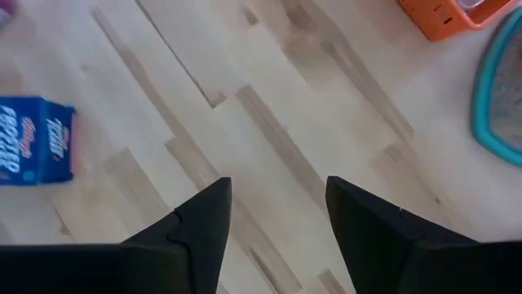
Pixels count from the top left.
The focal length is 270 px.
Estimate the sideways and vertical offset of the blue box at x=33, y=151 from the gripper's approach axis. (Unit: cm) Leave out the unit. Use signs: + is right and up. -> (-19.4, -2.3)
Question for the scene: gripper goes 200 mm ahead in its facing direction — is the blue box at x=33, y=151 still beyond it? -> no
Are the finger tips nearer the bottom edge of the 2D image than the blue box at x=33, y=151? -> yes
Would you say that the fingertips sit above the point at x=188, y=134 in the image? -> no
